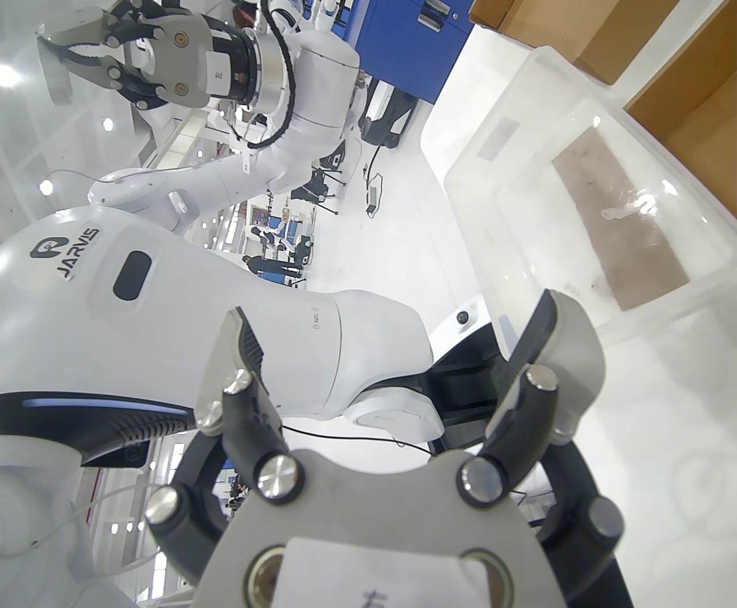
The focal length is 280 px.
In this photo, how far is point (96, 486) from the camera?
2763mm

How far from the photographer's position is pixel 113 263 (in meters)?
0.274

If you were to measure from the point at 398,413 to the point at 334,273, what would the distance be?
2831 mm

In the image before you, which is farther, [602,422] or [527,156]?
[527,156]

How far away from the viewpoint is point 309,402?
0.422m

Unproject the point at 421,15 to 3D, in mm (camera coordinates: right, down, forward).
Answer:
(173, -1160, 1097)

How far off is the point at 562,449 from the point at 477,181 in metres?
0.429

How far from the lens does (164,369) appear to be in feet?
0.930

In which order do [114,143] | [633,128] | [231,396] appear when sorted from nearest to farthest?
1. [231,396]
2. [633,128]
3. [114,143]

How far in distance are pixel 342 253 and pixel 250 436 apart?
3211mm

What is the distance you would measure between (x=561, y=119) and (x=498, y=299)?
0.256 metres

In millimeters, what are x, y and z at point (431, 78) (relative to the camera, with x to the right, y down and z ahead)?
(250, -1021, 1288)

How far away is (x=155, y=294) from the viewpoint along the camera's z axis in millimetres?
298

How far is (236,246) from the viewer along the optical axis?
4.284 metres

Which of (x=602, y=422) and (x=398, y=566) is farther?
(x=602, y=422)

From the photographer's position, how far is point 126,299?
0.270m

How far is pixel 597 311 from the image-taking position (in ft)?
0.974
